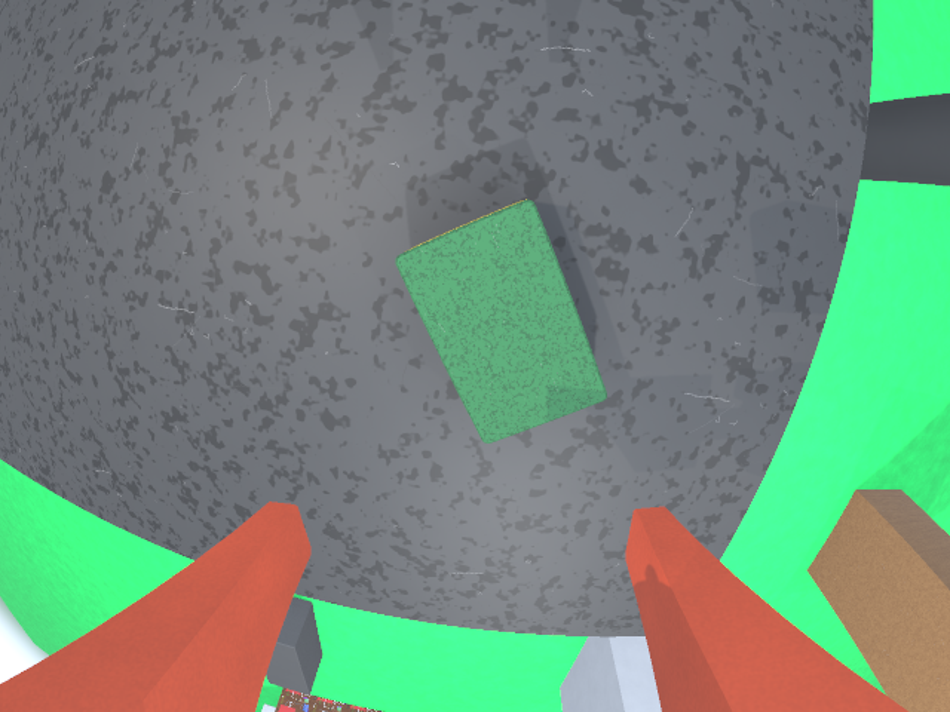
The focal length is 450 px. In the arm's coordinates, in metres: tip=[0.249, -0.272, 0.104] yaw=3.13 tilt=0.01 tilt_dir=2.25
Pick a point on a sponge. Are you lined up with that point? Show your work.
Sponge: pixel (503, 321)
Going straight down, the gripper lands at: (483, 350)
Error right in the picture: about 0.009 m
Error up in the picture: about 0.013 m
Picture right, in the arm's axes = (cos(yaw), sin(yaw)) = (cos(3.13), sin(3.13)) = (-1.000, 0.012)
Picture up, in the arm's axes = (-sin(yaw), cos(yaw)) = (-0.012, -1.000)
Move = error right * picture right + error up * picture up = 0.009 * (-1.000, 0.012) + 0.013 * (-0.012, -1.000) = (-0.009, -0.013) m
Target = tip + move = (0.249, -0.272) + (-0.009, -0.013) = (0.240, -0.285) m
Length of the move = sqrt((-0.009)^2 + (-0.013)^2) = 0.016 m
Lined up (within 0.02 m)? 0.016 < 0.02, so yes
